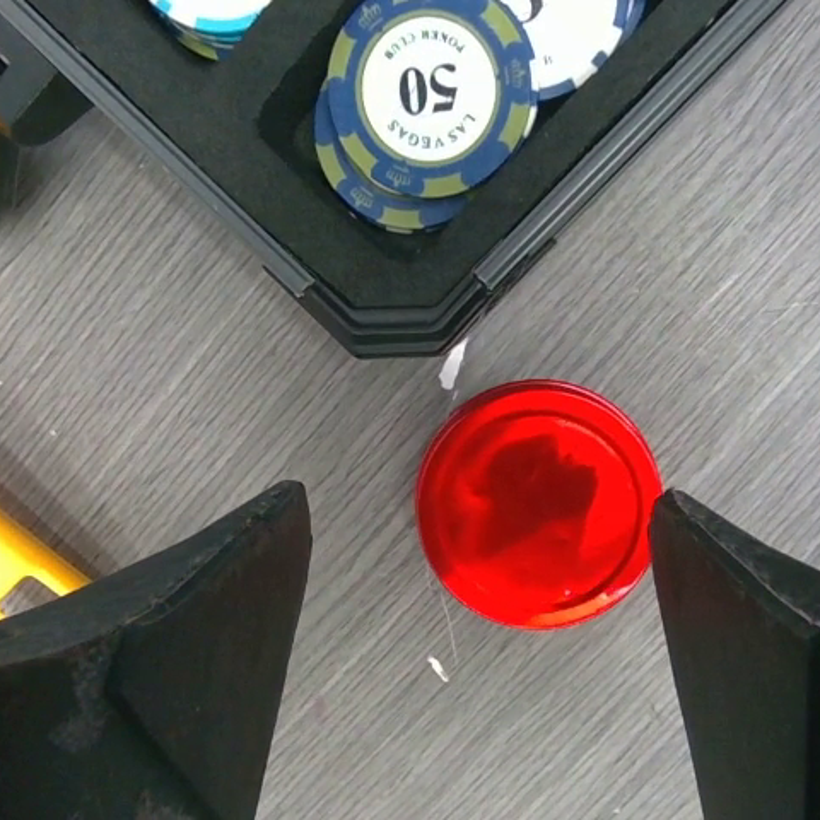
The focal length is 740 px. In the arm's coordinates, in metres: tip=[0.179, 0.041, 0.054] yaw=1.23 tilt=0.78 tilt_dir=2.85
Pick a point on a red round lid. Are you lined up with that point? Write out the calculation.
Red round lid: pixel (537, 494)
Where the gripper would land, going straight down: (488, 478)
Error right in the image ~ 0.012 m
Error up in the image ~ -0.004 m
Image right, in the arm's axes = (cos(yaw), sin(yaw)) = (cos(1.23), sin(1.23)) = (0.334, 0.942)
Image up, in the arm's axes = (-sin(yaw), cos(yaw)) = (-0.942, 0.334)
Move = error right * image right + error up * image up = 0.012 * (0.334, 0.942) + (-0.004) * (-0.942, 0.334) = (0.008, 0.010) m
Target = tip + move = (0.179, 0.041) + (0.008, 0.010) = (0.187, 0.051) m
Length of the move = sqrt(0.008**2 + 0.010**2) = 0.013 m
Lined up (within 0.02 m)? 0.013 < 0.02, so yes
